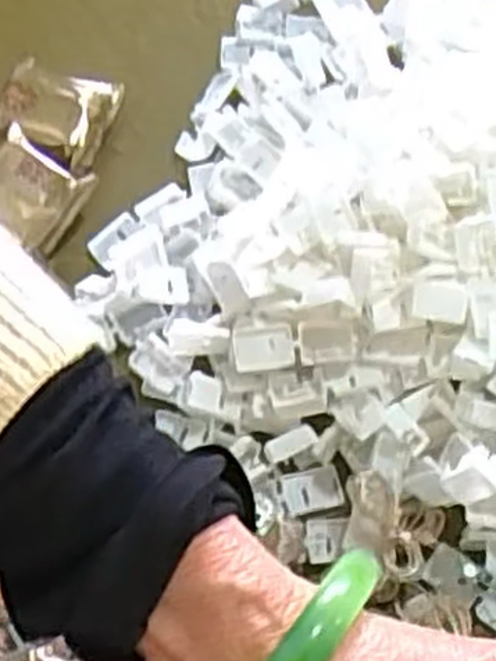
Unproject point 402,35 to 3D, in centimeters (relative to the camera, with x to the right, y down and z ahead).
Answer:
(8.5, -16.4, 52.9)

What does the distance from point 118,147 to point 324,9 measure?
0.14m

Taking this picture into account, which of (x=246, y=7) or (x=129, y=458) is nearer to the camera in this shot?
(x=129, y=458)

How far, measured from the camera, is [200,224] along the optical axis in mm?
496

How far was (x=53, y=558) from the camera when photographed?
260 mm

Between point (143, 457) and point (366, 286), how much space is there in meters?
0.20

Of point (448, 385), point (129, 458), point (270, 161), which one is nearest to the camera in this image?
point (129, 458)

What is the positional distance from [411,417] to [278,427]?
0.207 ft

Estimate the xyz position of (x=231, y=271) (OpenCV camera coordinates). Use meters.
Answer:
(-0.007, -0.028, 0.462)

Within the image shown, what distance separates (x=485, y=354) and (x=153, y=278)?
16.1cm

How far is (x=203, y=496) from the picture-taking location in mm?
255

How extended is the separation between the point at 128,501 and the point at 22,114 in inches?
12.65

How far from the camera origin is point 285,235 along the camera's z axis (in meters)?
0.46

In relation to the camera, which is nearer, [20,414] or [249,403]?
[20,414]

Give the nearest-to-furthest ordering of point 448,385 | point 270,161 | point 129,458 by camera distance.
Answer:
point 129,458, point 448,385, point 270,161

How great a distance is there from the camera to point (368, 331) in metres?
0.46

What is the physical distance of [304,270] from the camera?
46.6cm

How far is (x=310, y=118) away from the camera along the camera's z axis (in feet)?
1.66

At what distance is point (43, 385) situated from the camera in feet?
0.85

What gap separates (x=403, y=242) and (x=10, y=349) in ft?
0.78

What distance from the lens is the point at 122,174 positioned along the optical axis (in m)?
0.54

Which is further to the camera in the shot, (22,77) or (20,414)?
(22,77)

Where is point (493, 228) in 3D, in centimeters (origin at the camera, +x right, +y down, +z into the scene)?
(11.4, -4.7, 44.0)
